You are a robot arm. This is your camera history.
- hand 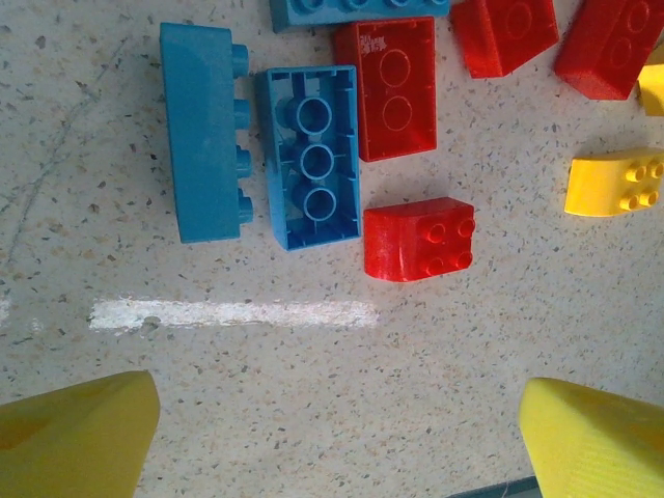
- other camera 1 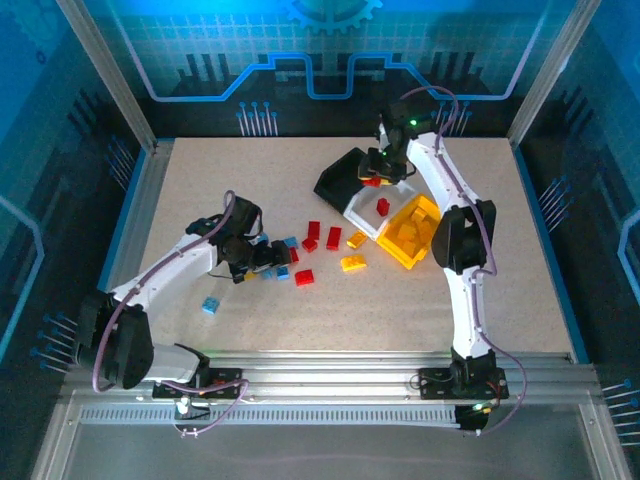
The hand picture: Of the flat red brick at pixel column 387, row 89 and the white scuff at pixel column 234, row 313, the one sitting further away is the white scuff.
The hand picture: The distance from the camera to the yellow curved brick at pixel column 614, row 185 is 8.5 inches.
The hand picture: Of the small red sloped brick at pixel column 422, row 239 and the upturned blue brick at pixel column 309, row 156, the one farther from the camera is the small red sloped brick.
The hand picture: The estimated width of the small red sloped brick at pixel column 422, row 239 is 1.9 inches.
